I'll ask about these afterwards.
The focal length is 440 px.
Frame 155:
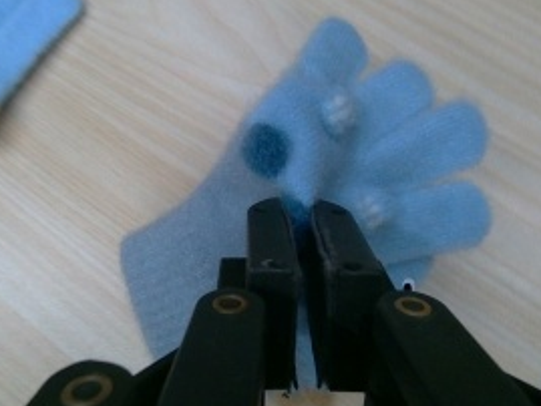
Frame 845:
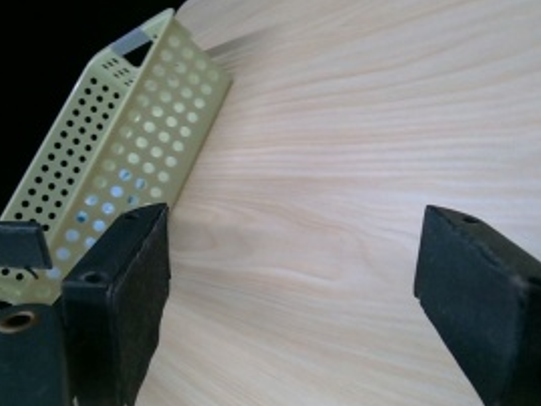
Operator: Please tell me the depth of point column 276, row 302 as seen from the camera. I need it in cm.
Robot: Looks like 24.6 centimeters.
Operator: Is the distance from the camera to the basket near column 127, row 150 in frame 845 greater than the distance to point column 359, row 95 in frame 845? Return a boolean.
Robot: True
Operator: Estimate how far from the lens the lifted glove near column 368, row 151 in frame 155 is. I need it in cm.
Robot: Roughly 10.2 centimeters from the viewpoint.
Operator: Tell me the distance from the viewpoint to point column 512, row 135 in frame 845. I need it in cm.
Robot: Estimated at 19.6 centimeters.
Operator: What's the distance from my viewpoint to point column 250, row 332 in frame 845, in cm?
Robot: Estimated at 24.9 centimeters.
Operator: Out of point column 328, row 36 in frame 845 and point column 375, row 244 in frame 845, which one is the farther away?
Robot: It would be point column 328, row 36 in frame 845.
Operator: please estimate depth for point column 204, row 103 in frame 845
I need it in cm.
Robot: Close to 39.0 centimeters.
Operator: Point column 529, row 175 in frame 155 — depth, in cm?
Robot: 16.9 centimeters, roughly.
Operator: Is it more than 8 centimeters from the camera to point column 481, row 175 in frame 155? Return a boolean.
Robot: True
